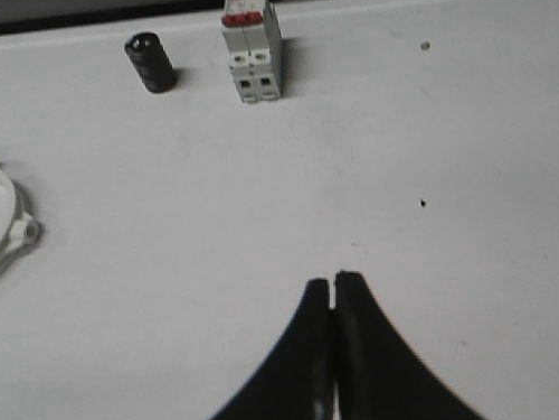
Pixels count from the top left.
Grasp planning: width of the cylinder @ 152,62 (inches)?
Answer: 1.2
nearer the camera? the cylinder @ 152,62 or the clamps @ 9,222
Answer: clamps
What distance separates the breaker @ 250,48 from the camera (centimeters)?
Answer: 45.4
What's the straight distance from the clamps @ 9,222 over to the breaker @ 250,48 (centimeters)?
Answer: 22.4
